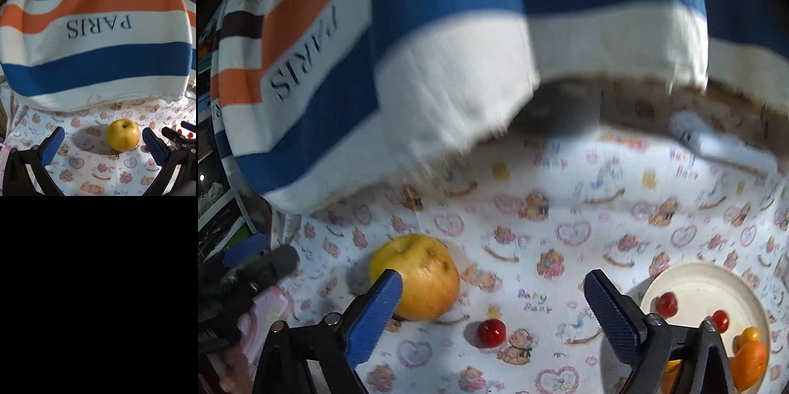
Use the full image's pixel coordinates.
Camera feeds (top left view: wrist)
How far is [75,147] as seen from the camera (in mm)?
215

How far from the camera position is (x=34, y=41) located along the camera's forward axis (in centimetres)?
12.8

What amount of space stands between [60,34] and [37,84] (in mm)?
99

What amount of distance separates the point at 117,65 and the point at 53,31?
0.13m

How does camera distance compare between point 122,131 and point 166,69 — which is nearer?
point 166,69

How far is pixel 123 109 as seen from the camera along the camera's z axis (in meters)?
0.26

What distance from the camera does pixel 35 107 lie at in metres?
0.15

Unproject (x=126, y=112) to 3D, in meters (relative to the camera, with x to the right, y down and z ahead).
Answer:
(0.085, 0.042, 0.262)

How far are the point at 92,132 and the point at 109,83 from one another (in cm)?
16.7

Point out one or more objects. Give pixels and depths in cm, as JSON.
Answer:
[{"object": "large yellow apple", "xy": [123, 135], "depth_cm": 18.4}, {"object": "striped cloth", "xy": [97, 60], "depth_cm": 15.4}]

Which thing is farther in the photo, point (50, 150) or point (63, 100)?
point (63, 100)

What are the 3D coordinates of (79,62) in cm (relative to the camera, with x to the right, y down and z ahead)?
(-3.4, -6.3, 15.6)

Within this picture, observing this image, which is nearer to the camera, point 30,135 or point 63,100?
point 63,100

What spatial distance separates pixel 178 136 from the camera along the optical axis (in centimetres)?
9.5

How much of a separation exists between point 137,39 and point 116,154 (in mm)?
265

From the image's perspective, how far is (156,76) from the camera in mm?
147

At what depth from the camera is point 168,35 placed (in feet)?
0.34

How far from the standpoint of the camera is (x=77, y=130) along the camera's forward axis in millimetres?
262
